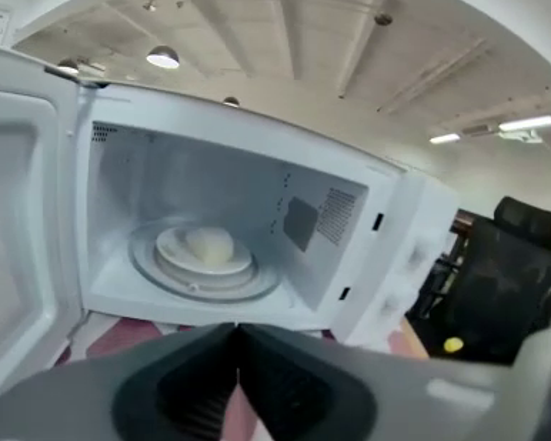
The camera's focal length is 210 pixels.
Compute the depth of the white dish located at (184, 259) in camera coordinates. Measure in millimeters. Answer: 286 millimeters
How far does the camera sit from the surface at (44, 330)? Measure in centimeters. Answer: 10.6 centimeters
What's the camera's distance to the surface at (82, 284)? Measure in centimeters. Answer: 16.3 centimeters
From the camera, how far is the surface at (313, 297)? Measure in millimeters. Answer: 293 millimeters
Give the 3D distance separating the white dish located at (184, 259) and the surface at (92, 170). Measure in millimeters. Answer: 178 millimeters
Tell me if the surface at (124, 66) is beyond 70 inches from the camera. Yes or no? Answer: yes
